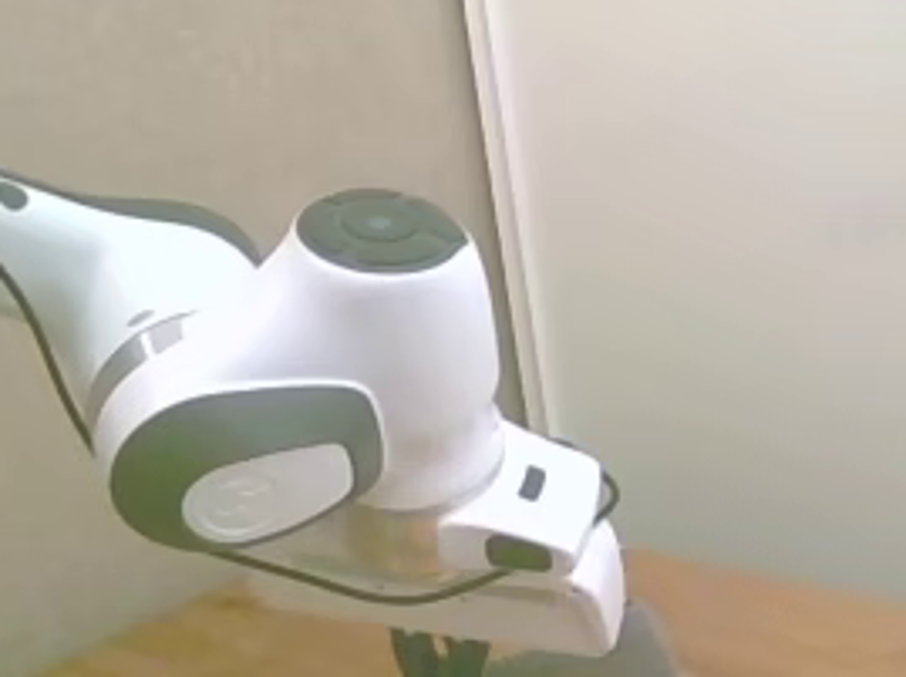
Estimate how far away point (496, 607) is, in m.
0.674
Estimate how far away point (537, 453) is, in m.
0.651
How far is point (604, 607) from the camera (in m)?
0.651
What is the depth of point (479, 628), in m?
0.687
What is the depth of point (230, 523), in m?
0.539
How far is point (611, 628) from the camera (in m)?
0.663
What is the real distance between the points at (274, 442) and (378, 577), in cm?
17.6
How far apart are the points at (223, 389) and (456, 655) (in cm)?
25.7
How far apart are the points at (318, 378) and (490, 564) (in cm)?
14.2
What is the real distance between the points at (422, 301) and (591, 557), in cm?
17.5
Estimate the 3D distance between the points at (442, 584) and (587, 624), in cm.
7.6
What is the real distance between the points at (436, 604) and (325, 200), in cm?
23.2
